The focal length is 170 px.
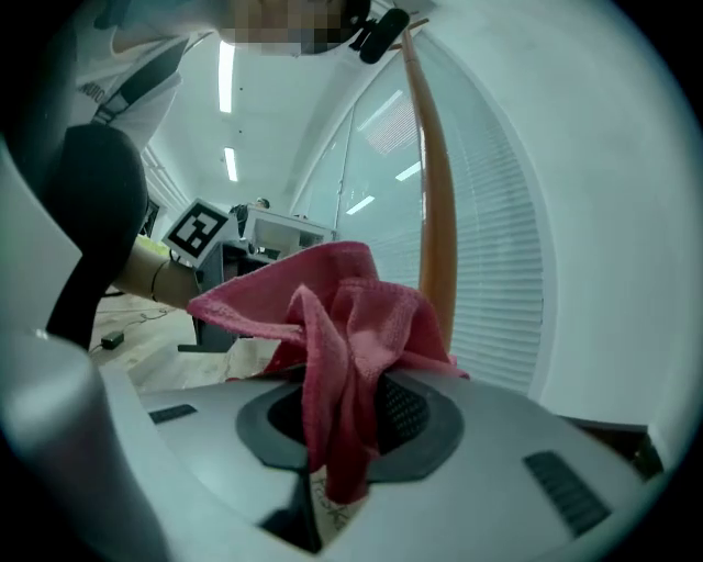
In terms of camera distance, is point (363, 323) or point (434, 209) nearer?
point (363, 323)

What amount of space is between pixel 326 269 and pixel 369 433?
0.11 m

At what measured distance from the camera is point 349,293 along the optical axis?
0.334 feet

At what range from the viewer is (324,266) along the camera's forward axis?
0.10 metres

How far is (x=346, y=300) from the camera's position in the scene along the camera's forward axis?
0.337 feet

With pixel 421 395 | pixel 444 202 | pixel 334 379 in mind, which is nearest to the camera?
pixel 421 395

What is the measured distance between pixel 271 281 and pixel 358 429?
10.8 centimetres

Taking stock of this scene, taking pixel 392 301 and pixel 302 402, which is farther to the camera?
pixel 392 301

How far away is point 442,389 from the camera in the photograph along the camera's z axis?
0.198ft

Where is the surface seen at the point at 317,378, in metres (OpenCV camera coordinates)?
(-0.016, 0.047, 0.070)

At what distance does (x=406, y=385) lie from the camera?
0.220ft

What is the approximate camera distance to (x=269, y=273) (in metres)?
0.10

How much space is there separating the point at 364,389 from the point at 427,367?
4.1cm

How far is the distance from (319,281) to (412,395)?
8.2cm

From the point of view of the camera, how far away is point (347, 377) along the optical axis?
3.38 inches

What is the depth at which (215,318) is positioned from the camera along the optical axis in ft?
0.26

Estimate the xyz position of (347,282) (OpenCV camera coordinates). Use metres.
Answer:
(-0.003, 0.002, 0.104)

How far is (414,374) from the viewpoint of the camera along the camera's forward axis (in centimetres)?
7.7

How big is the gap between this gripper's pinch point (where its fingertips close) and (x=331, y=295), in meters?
0.04

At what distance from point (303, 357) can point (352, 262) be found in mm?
67

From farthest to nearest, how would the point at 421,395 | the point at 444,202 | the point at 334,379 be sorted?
the point at 444,202, the point at 334,379, the point at 421,395

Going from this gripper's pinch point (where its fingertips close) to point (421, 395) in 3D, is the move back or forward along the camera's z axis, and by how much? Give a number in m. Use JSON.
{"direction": "back", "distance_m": 0.049}

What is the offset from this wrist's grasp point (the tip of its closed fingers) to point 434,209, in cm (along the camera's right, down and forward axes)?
(8.2, -11.7, 2.9)

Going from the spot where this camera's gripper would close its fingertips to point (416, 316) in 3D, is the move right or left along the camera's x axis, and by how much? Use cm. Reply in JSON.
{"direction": "right", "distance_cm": 4.6}

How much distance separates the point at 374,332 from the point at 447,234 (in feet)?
0.36

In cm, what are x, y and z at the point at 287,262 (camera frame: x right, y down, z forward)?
(-4.1, -1.0, 10.0)

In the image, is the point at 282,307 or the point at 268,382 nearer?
the point at 268,382
